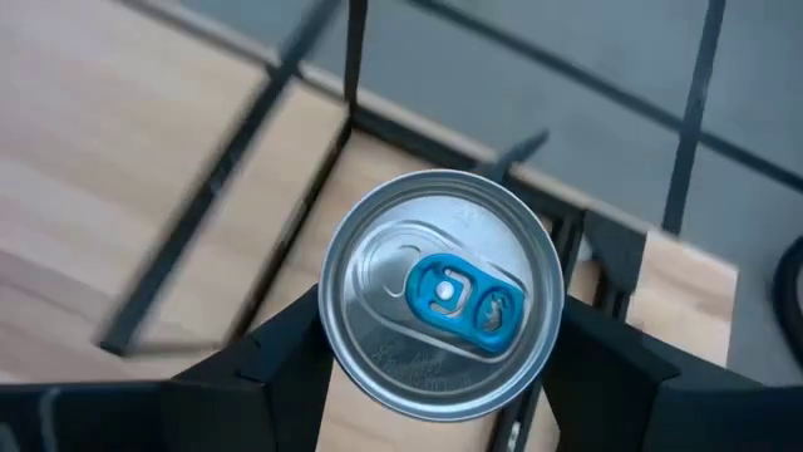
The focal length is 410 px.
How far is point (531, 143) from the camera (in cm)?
36.0
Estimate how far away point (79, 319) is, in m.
0.292
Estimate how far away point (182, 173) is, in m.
0.286
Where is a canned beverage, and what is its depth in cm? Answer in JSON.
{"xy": [442, 288], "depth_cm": 8.8}
